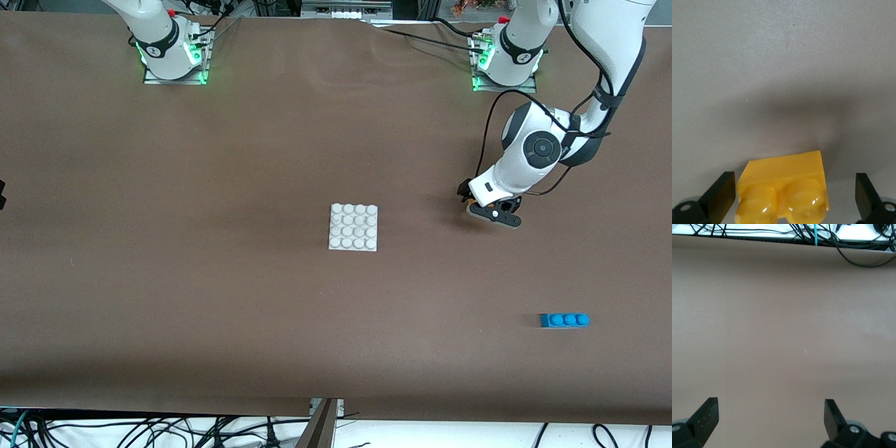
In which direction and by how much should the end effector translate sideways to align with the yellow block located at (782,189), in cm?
left by 0.8 cm
